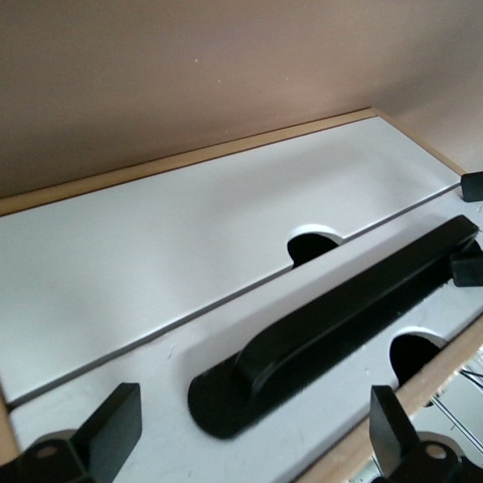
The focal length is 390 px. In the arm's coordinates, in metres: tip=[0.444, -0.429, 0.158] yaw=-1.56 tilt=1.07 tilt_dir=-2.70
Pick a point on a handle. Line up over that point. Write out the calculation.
Handle: pixel (338, 322)
Spot straight below the gripper: (250, 384)
Gap right in the image ≈ 0.051 m
Gap up in the image ≈ -0.009 m (as if seen from straight overhead; perspective puts the point's pixel above the landing spot)
Image right, in the arm's axes = (cos(yaw), sin(yaw)) = (cos(-1.56), sin(-1.56)) = (0.011, -1.000)
Image up, in the arm's axes = (-sin(yaw), cos(yaw)) = (1.000, 0.011)
Move = gap right × image right + gap up × image up = 0.051 × (0.011, -1.000) + (-0.009) × (1.000, 0.011) = (-0.008, -0.051) m
Goal = tip + move = (0.444, -0.429) + (-0.008, -0.051) = (0.436, -0.480) m
Length of the move = √((-0.008)² + (-0.051)²) = 0.052 m
Lined up to begin with (within 0.02 m)? 0.052 ≥ 0.02, so no
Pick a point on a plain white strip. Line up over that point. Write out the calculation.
Plain white strip: pixel (158, 242)
Spot straight below the gripper: (250, 384)
Gap right in the image ≈ 0.005 m (as if seen from straight overhead; perspective puts the point's pixel left of the landing spot)
Gap up in the image ≈ -0.015 m (as if seen from straight overhead; perspective puts the point's pixel above the landing spot)
Image right, in the arm's axes = (cos(yaw), sin(yaw)) = (cos(-1.56), sin(-1.56)) = (0.011, -1.000)
Image up, in the arm's axes = (-sin(yaw), cos(yaw)) = (1.000, 0.011)
Move = gap right × image right + gap up × image up = 0.005 × (0.011, -1.000) + (-0.015) × (1.000, 0.011) = (-0.015, -0.005) m
Goal = tip + move = (0.444, -0.429) + (-0.015, -0.005) = (0.429, -0.434) m
Length of the move = √((-0.015)² + (-0.005)²) = 0.016 m
Lined up to begin with (within 0.02 m)? 0.016 < 0.02, so yes
